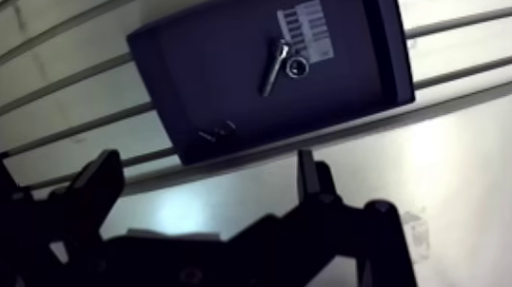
Hey, quick one: which is bigger in the real world, the dark tray at x=202, y=50 or the white label?
The dark tray.

The spot occupied by the white label at x=302, y=19 is where the dark tray at x=202, y=50 needs to end up; what move in the camera's left/right, up/down and forward/back directions gets it there?
82 mm to the right, then 23 mm up, then 10 mm back.

